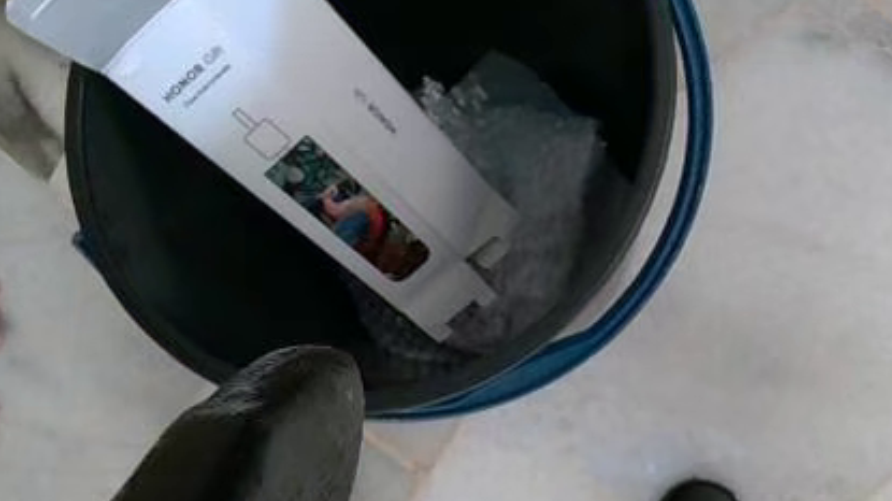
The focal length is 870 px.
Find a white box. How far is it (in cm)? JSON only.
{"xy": [233, 52], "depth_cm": 42.8}
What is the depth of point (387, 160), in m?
0.521
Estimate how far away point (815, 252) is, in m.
0.611
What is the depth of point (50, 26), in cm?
35.2
